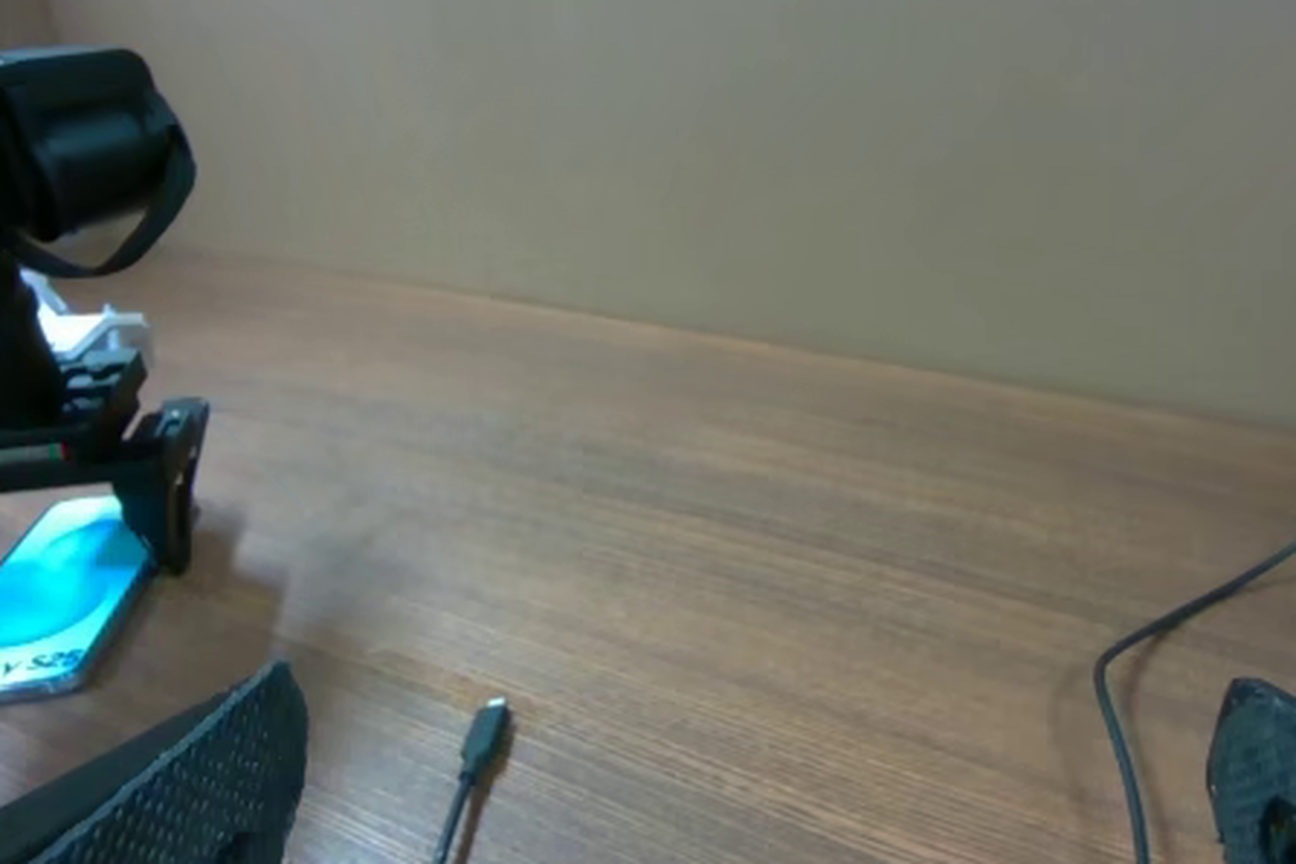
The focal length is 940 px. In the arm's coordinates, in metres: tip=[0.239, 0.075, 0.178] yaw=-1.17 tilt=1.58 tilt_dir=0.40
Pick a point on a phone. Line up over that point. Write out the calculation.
Phone: pixel (18, 645)
Where the gripper would land: below the image
Error right in the image ≈ -0.294 m
Error up in the image ≈ 0.220 m
Image right, in the arm's axes = (cos(yaw), sin(yaw)) = (cos(-1.17), sin(-1.17)) = (0.390, -0.921)
Image up, in the arm's axes = (-sin(yaw), cos(yaw)) = (0.921, 0.390)
Move = error right × image right + error up × image up = -0.294 × (0.390, -0.921) + 0.220 × (0.921, 0.390) = (0.088, 0.357) m
Target = tip + move = (0.239, 0.075) + (0.088, 0.357) = (0.327, 0.432) m
Distance to move = √(0.088² + 0.357²) = 0.368 m
Lined up before the move (within 0.02 m)? 0.368 ≥ 0.02, so no
